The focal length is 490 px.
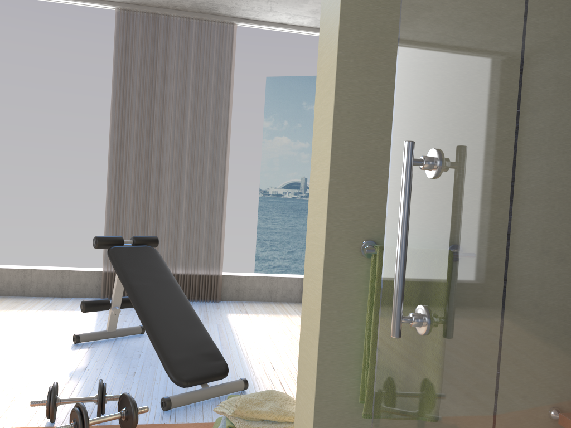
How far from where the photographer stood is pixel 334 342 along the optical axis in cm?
124

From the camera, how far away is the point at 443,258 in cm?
71

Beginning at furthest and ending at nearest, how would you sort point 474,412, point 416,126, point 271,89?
1. point 271,89
2. point 416,126
3. point 474,412

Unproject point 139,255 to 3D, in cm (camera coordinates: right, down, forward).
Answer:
(-95, 27, 321)

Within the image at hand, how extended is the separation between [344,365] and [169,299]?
1912 mm

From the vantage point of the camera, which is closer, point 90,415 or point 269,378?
point 90,415

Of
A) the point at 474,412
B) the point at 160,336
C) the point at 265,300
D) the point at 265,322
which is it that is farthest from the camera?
the point at 265,300

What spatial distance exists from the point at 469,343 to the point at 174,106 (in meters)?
4.46

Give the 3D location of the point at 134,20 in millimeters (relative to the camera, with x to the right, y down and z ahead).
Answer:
(-1414, -1805, 4618)

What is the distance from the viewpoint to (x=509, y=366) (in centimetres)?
55

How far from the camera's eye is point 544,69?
526mm

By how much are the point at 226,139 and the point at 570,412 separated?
15.0ft

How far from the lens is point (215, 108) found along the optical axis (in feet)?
15.8

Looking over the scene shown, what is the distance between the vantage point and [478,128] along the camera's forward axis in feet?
2.10

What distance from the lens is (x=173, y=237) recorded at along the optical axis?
15.7 ft

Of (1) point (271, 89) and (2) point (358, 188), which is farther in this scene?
(1) point (271, 89)

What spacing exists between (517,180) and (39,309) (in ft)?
14.4

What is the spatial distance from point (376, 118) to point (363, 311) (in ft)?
1.60

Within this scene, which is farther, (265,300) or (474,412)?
(265,300)

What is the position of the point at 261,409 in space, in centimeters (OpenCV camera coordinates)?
(-10, 79, 200)

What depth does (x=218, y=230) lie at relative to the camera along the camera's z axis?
4840 millimetres

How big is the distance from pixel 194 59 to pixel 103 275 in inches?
87.4

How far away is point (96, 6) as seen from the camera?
4578 millimetres
